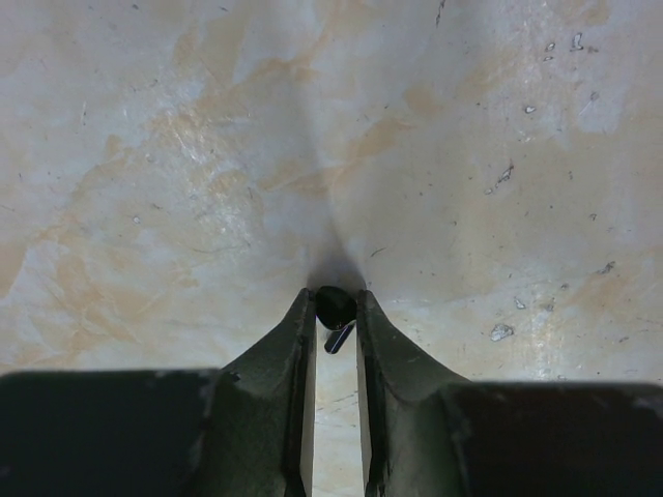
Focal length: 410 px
the spot at pixel [555, 290] or the spot at pixel [336, 40] in front:
the spot at pixel [336, 40]
depth reading for the spot at pixel [34, 194]:
13.5 cm
the spot at pixel [41, 196] depth:
13.5 cm
less depth (the spot at pixel [287, 110] vs the spot at pixel [83, 459]):
the spot at pixel [83, 459]
depth reading for the spot at pixel [512, 129]:
11.6 cm
est. distance the spot at pixel [34, 194] to the spot at pixel [287, 110]:
9.2 cm
